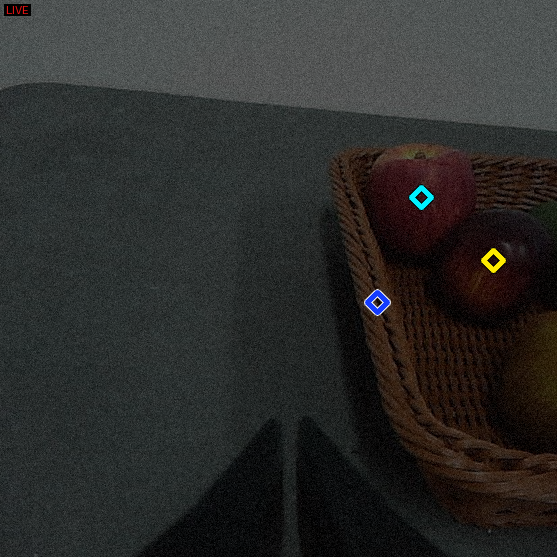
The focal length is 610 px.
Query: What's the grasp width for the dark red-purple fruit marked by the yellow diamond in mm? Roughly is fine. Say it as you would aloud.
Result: Fifty-six millimetres.
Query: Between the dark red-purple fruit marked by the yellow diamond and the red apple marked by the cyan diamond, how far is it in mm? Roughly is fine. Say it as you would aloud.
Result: Sixty-four millimetres.
